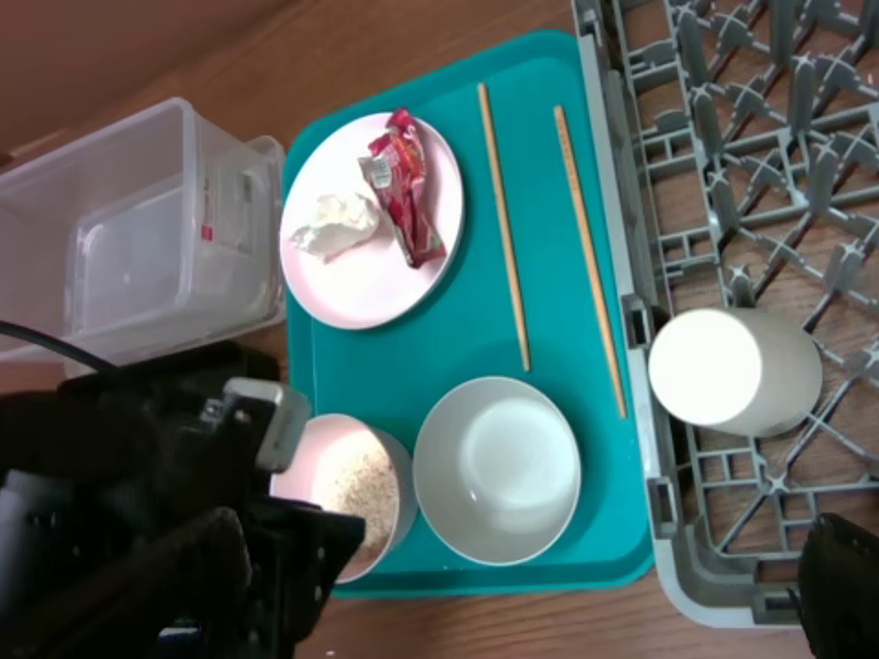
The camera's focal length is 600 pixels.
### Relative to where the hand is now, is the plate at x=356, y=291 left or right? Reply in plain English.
For the plate at x=356, y=291, it's left.

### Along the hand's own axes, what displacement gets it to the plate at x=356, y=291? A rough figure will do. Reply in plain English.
The TCP reaches the plate at x=356, y=291 after a tool-frame translation of 14cm left, 11cm down and 40cm forward.

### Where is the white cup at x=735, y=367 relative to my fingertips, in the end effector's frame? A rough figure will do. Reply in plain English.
It's 10cm right, 6cm down and 17cm forward in the gripper's frame.

